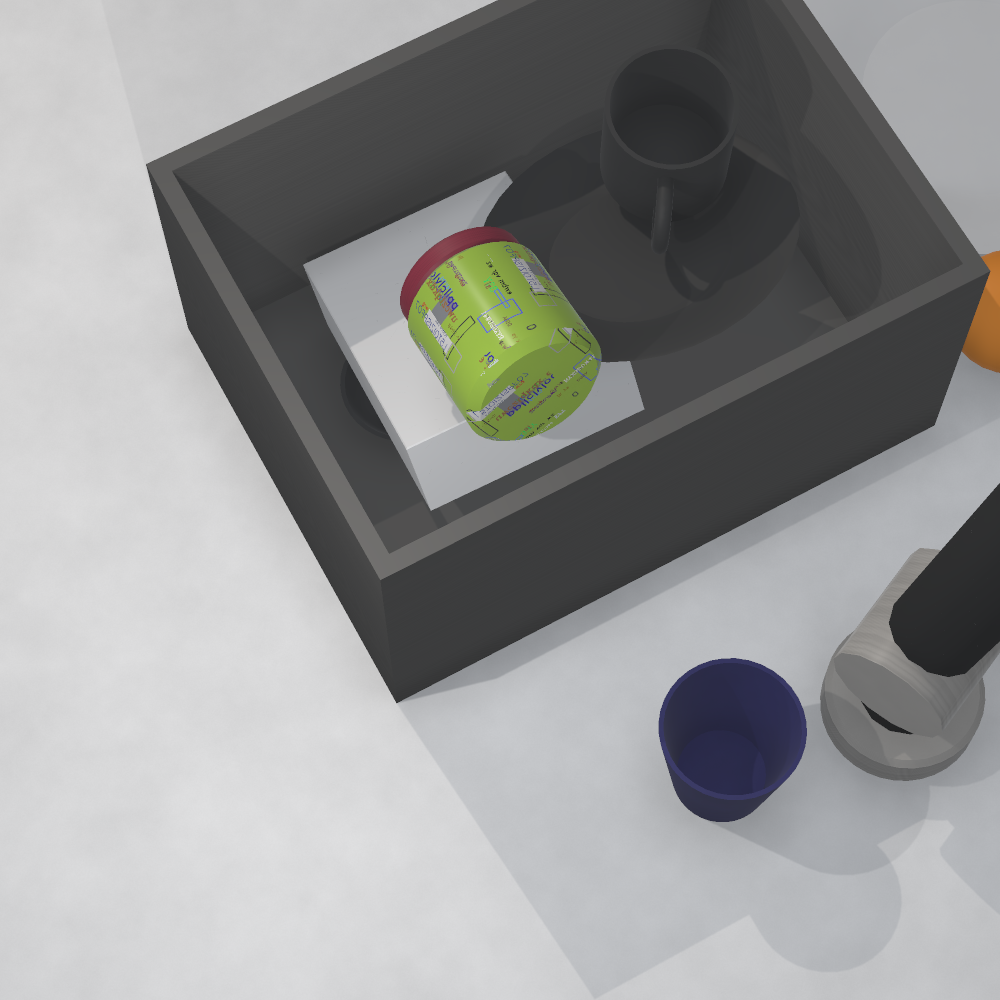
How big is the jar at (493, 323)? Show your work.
Physical size ≈ 12.6 cm
Edge pixels: (439, 242), (559, 422)
Apparent size = sqrt((559 - 439)^2 + (422 - 242)^2) = 216 px
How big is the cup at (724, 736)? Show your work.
Physical size ≈ 9.2 cm
Edge pixels: (674, 787), (782, 679)
Apparent size = sqrt((782 - 674)^2 + (787 - 679)^2) = 153 px
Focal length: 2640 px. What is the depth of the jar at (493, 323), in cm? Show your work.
Distance from the camera = focal length * physical size / apparent size = 2640 * 12.6 / 216 = 154.0 cm
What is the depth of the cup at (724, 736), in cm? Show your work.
Distance from the camera = focal length * physical size / apparent size = 2640 * 9.2 / 153 = 158.7 cm
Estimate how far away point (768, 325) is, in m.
1.76
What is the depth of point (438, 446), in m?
1.58
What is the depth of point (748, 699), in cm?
160.8
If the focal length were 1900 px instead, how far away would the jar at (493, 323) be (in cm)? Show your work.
Distance from the camera = focal length * physical size / apparent size = 1900 * 12.6 / 216 = 110.8 cm
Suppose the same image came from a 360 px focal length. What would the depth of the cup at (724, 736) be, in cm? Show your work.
Distance from the camera = focal length * physical size / apparent size = 360 * 9.2 / 153 = 21.6 cm
